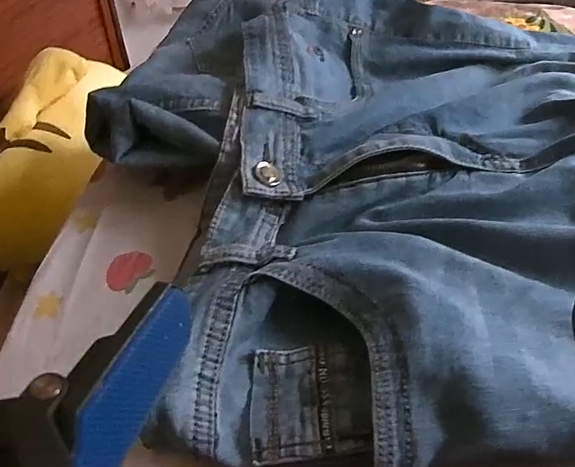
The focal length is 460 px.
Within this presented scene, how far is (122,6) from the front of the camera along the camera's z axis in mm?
1991

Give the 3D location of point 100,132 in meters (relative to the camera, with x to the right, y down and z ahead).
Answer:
(-0.150, -0.072, 0.335)

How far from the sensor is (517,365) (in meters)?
0.170

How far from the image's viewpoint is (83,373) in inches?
3.19

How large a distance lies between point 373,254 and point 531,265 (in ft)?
0.291

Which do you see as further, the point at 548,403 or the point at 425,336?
the point at 425,336

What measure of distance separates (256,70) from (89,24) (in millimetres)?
975

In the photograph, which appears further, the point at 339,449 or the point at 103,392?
the point at 339,449

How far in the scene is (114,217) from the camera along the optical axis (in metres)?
0.330

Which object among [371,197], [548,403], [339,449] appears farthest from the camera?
[371,197]

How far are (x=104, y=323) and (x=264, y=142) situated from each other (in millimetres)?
156

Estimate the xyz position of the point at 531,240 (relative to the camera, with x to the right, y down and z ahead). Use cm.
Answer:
(13.4, 0.7, 23.0)

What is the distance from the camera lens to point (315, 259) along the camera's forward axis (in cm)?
23.1

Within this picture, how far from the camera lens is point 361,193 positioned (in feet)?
0.911

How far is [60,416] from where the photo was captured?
71 millimetres

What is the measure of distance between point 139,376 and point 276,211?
0.202 m

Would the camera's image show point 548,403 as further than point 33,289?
No

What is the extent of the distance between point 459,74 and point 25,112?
0.570 metres

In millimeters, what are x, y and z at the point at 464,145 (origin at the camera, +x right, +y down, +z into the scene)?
(122, -60, 298)

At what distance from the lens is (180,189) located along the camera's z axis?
341 mm

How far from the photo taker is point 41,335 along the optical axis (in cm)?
25.8

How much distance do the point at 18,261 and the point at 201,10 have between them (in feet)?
1.382

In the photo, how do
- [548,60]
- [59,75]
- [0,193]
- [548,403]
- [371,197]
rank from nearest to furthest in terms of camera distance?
[548,403] → [371,197] → [548,60] → [0,193] → [59,75]
